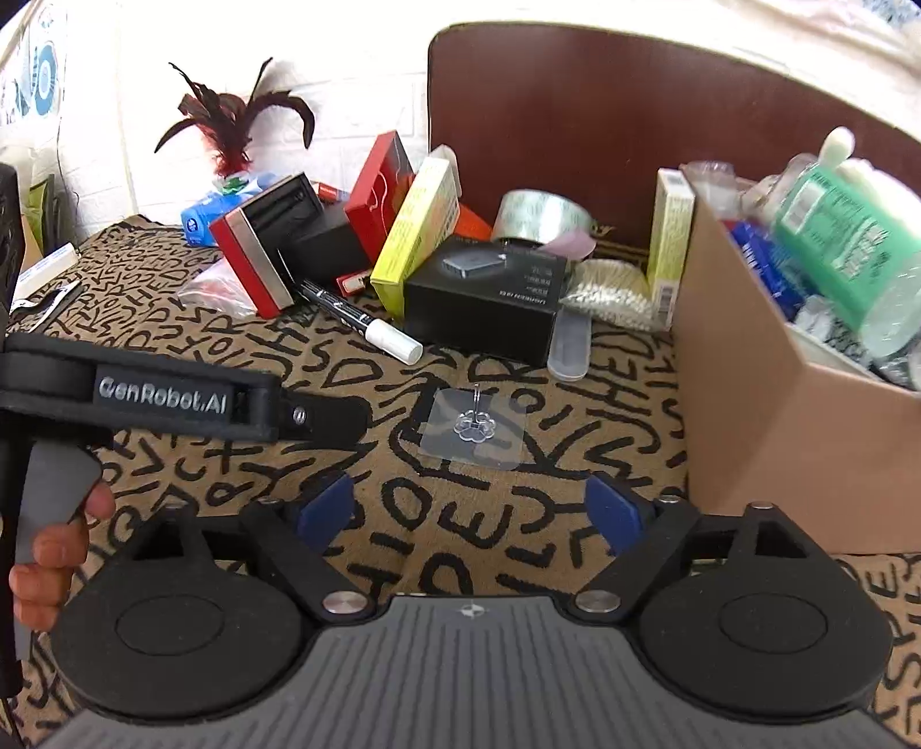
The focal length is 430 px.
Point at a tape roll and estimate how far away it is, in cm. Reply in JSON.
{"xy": [541, 216], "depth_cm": 35.4}
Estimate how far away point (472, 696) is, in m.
0.039
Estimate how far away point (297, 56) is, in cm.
39.5
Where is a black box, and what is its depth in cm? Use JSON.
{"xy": [484, 300], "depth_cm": 27.3}
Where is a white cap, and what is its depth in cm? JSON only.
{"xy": [394, 342], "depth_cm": 29.5}
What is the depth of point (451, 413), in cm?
25.6
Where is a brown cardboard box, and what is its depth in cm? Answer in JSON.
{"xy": [777, 415], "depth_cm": 12.7}
